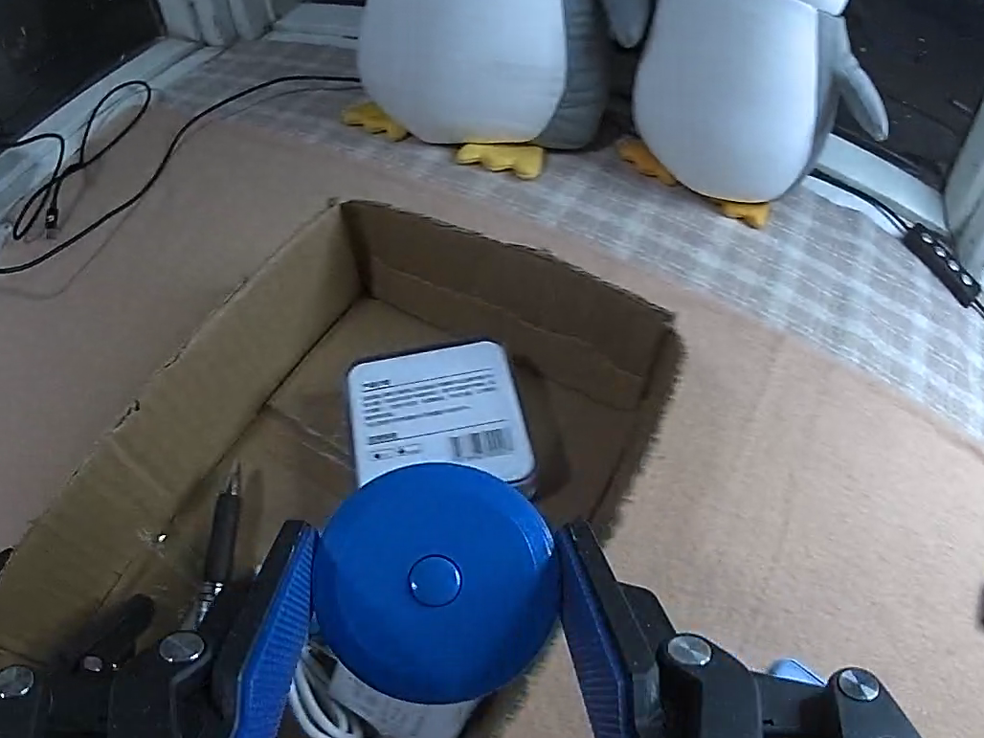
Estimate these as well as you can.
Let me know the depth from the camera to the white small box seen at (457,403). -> 22.9 centimeters
